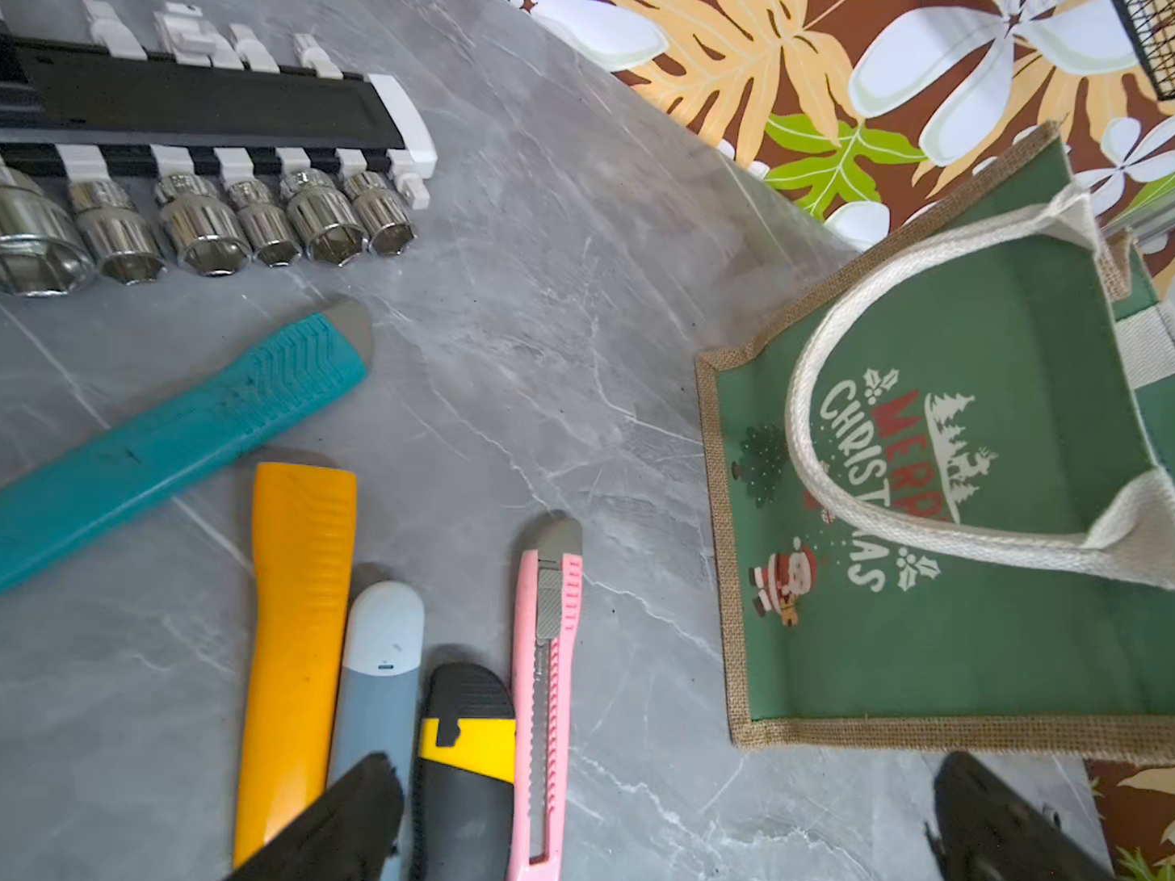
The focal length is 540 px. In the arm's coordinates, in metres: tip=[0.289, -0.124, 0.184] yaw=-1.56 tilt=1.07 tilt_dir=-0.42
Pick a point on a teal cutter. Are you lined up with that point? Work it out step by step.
Teal cutter: pixel (299, 371)
Where the gripper would land, going straight down: (399, 773)
Gap right in the image ≈ -0.074 m
Gap up in the image ≈ 0.139 m
Image right, in the arm's axes = (cos(yaw), sin(yaw)) = (cos(-1.56), sin(-1.56)) = (0.011, -1.000)
Image up, in the arm's axes = (-sin(yaw), cos(yaw)) = (1.000, 0.011)
Move = gap right × image right + gap up × image up = -0.074 × (0.011, -1.000) + 0.139 × (1.000, 0.011) = (0.138, 0.076) m
Goal = tip + move = (0.289, -0.124) + (0.138, 0.076) = (0.427, -0.048) m
Distance to move = √(0.138² + 0.076²) = 0.158 m
Lined up (within 0.02 m)? 0.158 ≥ 0.02, so no
